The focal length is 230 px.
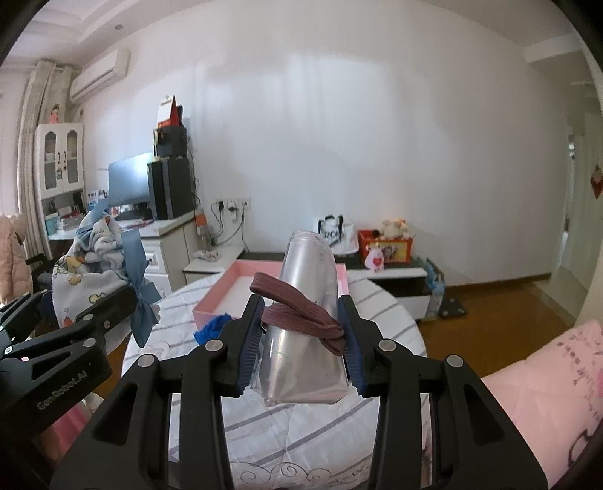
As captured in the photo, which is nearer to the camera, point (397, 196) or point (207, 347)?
point (207, 347)

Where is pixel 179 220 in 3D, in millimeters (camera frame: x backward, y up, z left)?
(-1457, 174, 823)

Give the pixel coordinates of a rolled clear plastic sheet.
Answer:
(300, 367)

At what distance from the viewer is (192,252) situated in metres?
1.63

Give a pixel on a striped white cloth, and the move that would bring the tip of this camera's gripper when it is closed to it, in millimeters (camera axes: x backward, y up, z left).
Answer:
[384,320], offset (-337, -129, -187)

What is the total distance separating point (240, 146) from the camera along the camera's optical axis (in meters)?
1.60

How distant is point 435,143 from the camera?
1463mm

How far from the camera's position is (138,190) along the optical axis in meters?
1.62

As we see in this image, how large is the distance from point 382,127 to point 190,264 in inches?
67.87

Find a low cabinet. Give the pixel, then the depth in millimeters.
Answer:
[396,275], 1437 millimeters

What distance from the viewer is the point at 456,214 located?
1626 millimetres

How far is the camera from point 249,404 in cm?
28.3

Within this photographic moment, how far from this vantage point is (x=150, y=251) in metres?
1.26

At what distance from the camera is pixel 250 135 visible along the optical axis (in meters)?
1.57

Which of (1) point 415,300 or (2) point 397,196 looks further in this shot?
(2) point 397,196

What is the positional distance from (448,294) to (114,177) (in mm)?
3328

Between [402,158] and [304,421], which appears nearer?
[304,421]

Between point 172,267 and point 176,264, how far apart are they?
53 mm

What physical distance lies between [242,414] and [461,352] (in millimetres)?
1581

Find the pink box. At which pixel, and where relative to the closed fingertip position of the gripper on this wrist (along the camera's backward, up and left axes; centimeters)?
(234,283), offset (-50.4, -7.0, 18.4)

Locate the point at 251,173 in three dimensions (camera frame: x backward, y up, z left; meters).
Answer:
(-1.661, 0.537, 0.352)
